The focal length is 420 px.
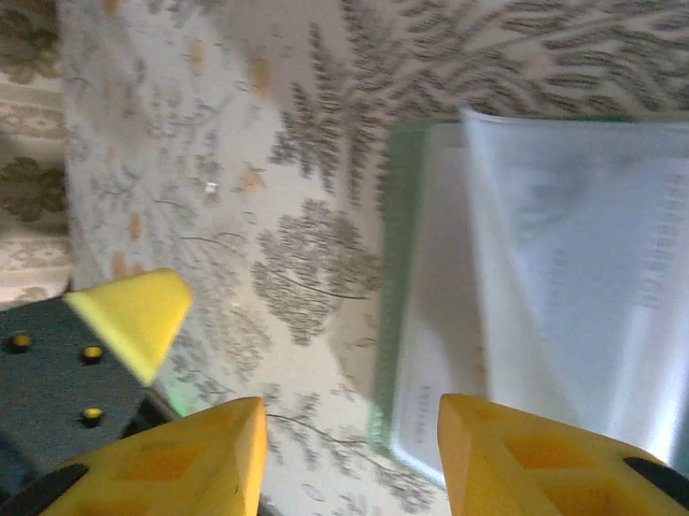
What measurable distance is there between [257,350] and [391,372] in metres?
0.079

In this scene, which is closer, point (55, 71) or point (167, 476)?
point (167, 476)

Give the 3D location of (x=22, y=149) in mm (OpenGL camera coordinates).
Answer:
(-340, 113, -434)

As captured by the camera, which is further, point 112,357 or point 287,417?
point 287,417

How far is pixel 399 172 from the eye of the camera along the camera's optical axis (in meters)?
0.129

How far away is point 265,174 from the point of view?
17.8cm

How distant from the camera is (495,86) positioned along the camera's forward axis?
0.106 meters

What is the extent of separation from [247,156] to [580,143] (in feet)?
0.450

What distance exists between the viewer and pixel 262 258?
0.607 feet

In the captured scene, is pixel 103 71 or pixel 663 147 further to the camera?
pixel 103 71

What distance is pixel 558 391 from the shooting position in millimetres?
96

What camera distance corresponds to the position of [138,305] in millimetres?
133

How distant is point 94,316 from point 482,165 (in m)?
0.115

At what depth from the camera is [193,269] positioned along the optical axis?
0.764ft

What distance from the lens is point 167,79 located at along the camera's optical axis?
23.4 cm

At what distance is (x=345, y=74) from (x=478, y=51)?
49 millimetres

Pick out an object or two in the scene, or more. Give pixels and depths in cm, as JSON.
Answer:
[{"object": "card holder", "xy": [431, 324], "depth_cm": 12.6}]

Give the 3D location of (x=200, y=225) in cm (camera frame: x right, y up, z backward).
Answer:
(-7.8, 1.7, -22.2)
